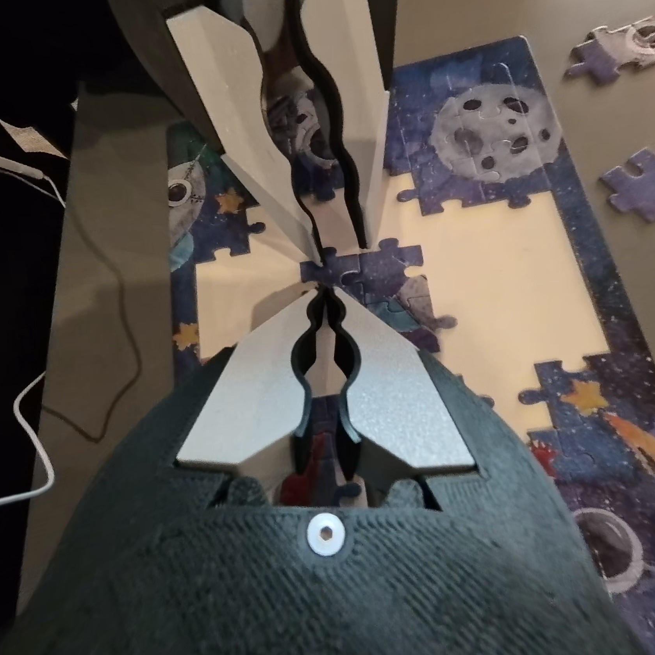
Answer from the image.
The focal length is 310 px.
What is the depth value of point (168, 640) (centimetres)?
4.1 centimetres.
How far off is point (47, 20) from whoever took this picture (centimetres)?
17.9 centimetres.
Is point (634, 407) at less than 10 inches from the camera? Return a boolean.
True
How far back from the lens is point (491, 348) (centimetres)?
14.4 centimetres.
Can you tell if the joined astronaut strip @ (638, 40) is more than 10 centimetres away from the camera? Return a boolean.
True
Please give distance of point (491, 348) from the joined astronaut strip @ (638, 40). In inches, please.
7.3 inches.
